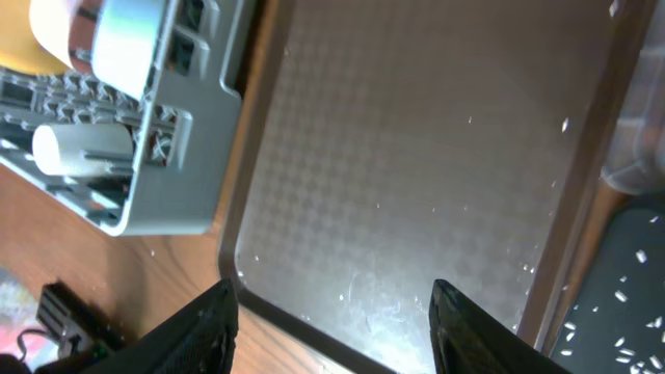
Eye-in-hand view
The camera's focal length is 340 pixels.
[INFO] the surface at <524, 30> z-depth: 24.5 cm
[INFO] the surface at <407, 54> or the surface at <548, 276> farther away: The surface at <407, 54>
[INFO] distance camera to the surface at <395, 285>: 28.4 cm
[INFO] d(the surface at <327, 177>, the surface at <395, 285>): 11.4 cm
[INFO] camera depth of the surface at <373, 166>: 29.8 cm
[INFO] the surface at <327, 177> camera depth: 31.9 cm
